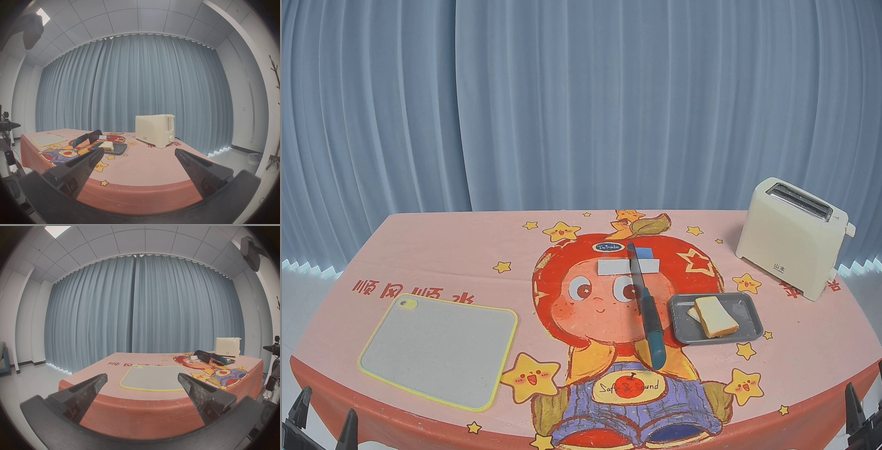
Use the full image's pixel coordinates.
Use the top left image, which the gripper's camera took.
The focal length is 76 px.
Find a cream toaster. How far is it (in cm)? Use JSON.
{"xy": [155, 130], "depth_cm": 35.5}
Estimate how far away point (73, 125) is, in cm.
126.2
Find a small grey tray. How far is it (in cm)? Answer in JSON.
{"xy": [119, 148], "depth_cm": 32.3}
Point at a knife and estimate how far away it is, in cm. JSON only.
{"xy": [86, 138], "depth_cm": 31.3}
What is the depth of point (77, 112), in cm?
124.5
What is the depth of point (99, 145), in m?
0.336
